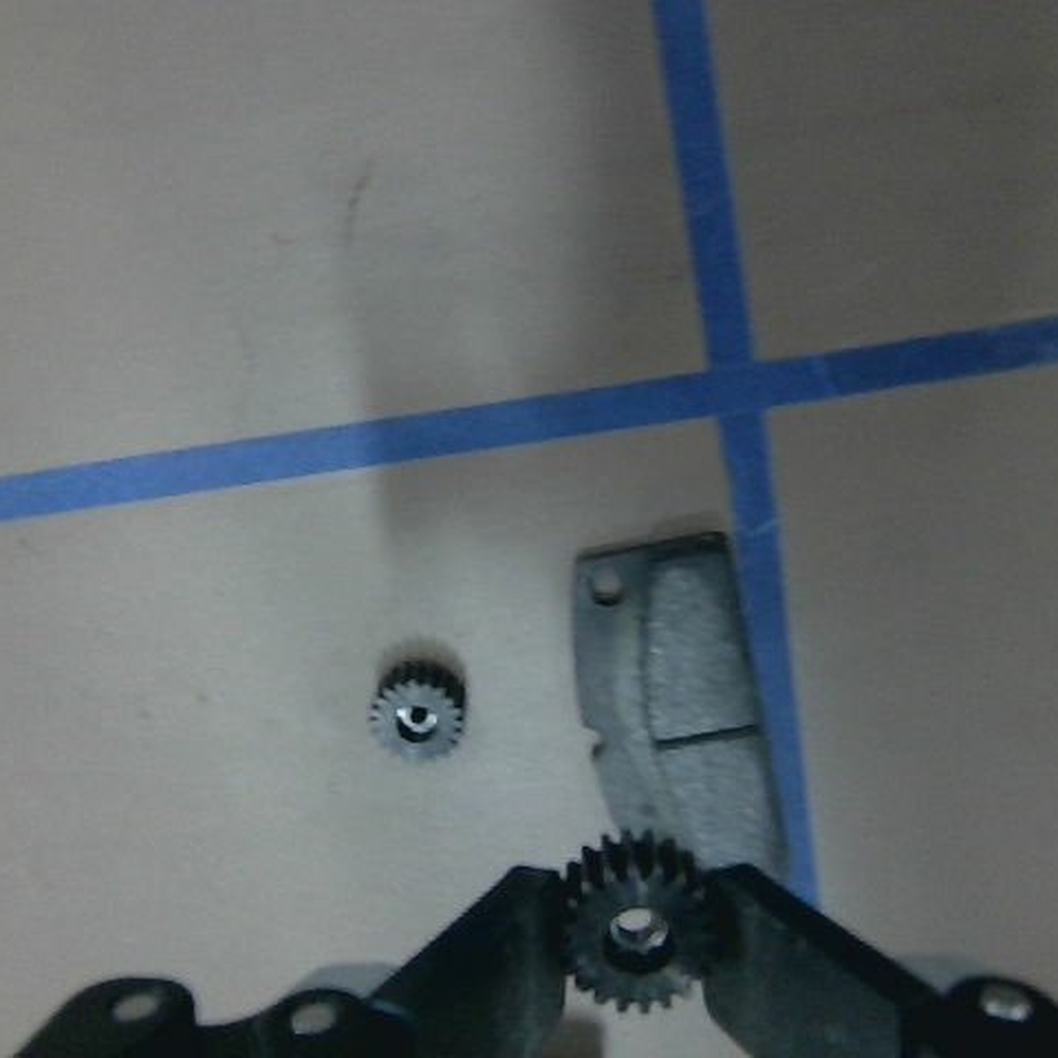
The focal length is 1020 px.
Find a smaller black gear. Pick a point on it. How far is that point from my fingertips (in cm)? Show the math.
Where the fingertips would meet: pixel (627, 899), depth ~ 16.0 cm
Smaller black gear: pixel (642, 935), depth ~ 12.7 cm
Ahead = object depth - fingertip depth = 12.7 - 16.0 = -3.3 cm
Right of the fingertips ~ -0.1 cm
Down from the fingertips ~ -0.7 cm
Distance = sqrt(ahead**2 + right**2 + down**2) = sqrt((-3.3)**2 + (-0.1)**2 + (-0.7)**2) = 3.4 cm
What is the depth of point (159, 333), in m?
0.213
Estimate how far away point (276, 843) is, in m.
0.252
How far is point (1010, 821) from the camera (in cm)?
24.9
